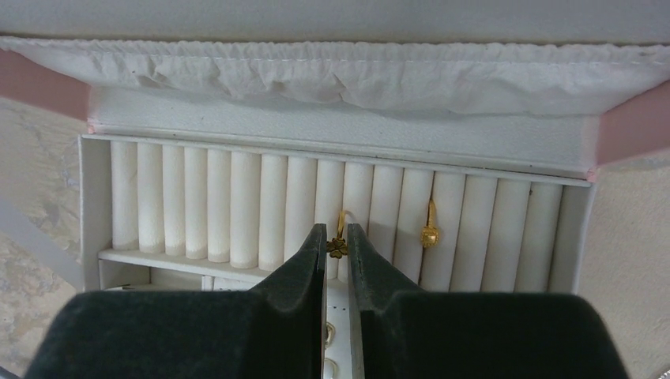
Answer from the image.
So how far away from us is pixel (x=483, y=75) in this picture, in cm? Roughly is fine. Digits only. 9
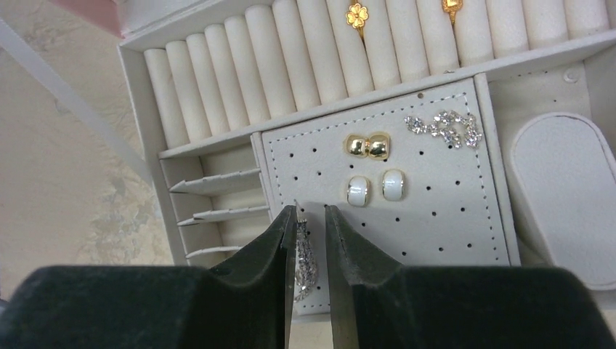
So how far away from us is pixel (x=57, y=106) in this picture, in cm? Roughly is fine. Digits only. 30
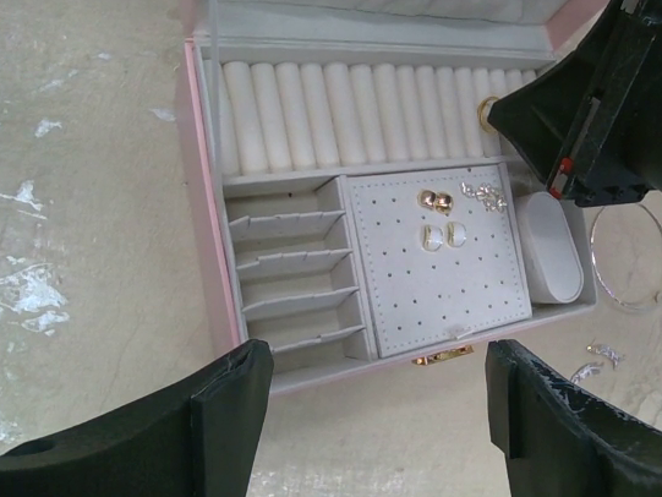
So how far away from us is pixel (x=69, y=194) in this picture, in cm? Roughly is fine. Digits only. 31
